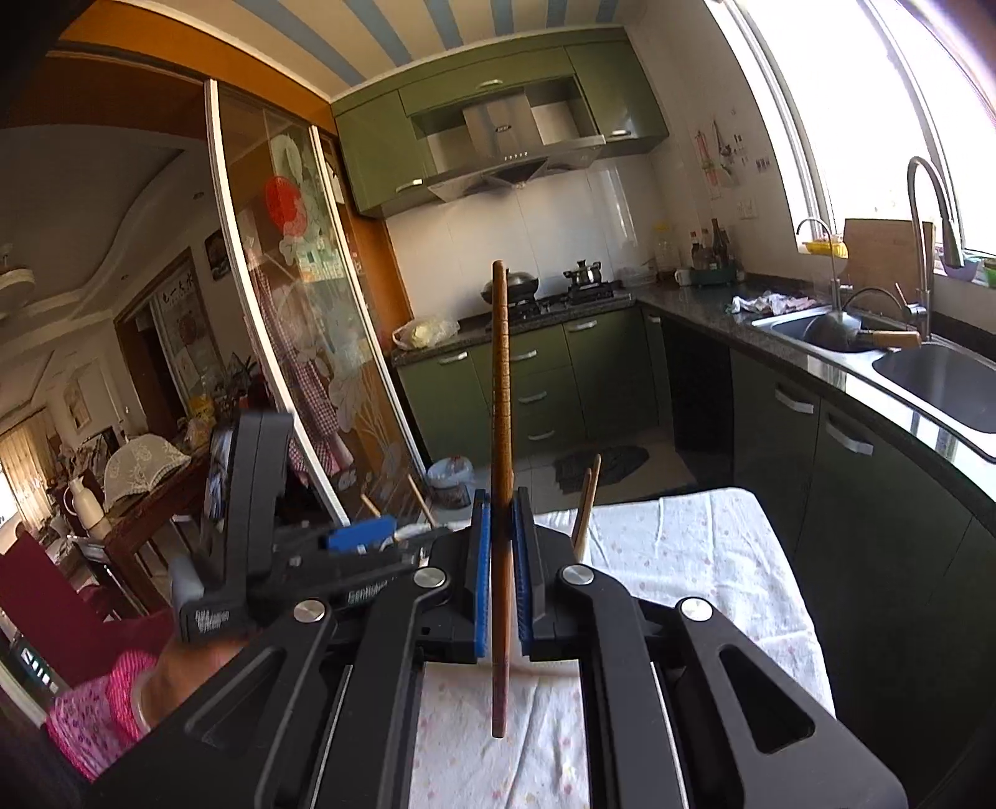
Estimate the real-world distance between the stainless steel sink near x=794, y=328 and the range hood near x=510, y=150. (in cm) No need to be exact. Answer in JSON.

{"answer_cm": 166}

